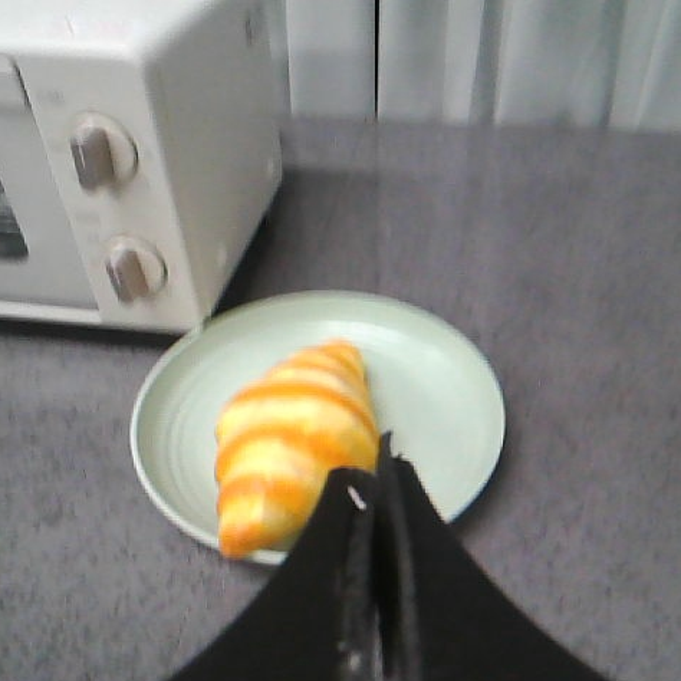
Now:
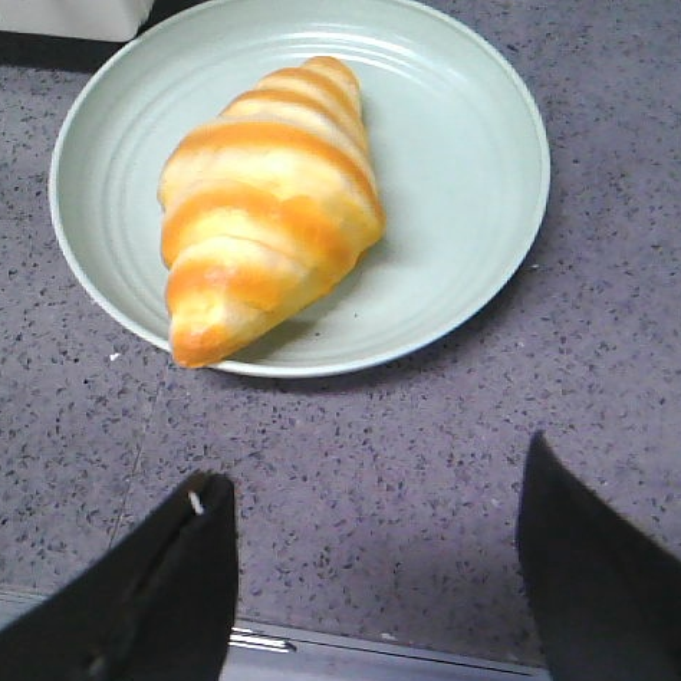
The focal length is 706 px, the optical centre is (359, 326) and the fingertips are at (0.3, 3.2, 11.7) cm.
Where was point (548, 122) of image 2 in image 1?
[503, 386]
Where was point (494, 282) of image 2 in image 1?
[469, 495]
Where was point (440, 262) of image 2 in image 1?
[426, 482]
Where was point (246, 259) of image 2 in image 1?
[281, 473]
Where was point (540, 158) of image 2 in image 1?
[497, 407]
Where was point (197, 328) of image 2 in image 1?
[241, 523]
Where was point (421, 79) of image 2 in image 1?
[407, 356]
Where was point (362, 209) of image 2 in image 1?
[366, 439]
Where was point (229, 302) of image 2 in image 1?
[266, 504]
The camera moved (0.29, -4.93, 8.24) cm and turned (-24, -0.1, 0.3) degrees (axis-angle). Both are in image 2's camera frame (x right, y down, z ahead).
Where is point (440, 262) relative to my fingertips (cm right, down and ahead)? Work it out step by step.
Same point in image 1: (426, 482)
Lens distortion: small
Corrected for the turn = (426, 482) rotated by (24, 0.1, -0.3) degrees = (427, 181)
Disparity in y = 181 - 262 = -81 px
Pixels from centre = 181 - 326 = -145 px
Depth = (focal length × move down - pixels from centre × move ahead) / disparity = (706 × (-4.93) - (-145) × 8.24) / (-81) = (-3480.58 - (-1194.8)) / (-81) = -2285.78 / (-81) = 28.2 cm
Right of the camera = (x - centre x) × depth / focal length = (440 - 359) × 28.2 / 706 = 3.2 cm
Down from the camera = (y - centre y) × depth / focal length = (262 - 326) × 28.2 / 706 = -2.6 cm
Offset = (right, down, depth) - fingertips = (3.2, -2.6, 28.2) - (0.3, 3.2, 11.7) = (2.9, -5.8, 16.5) cm
Is that point where the fingertips would close? no
